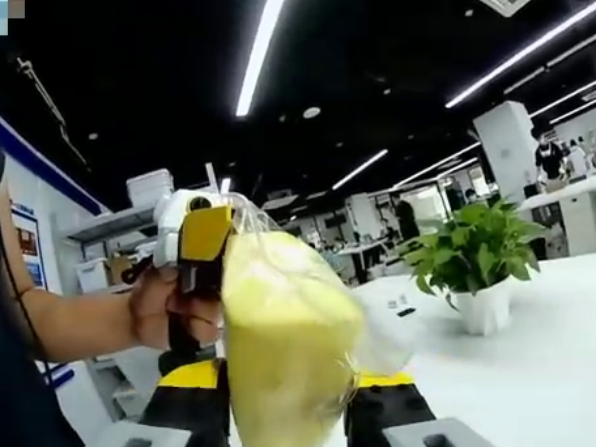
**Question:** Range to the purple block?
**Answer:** Not in the image

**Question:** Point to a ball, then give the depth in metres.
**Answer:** Ball not visible

**Question:** camera distance: the bagged yellow block less than the spot at (475, 170)? (yes/no)
**Answer:** Yes

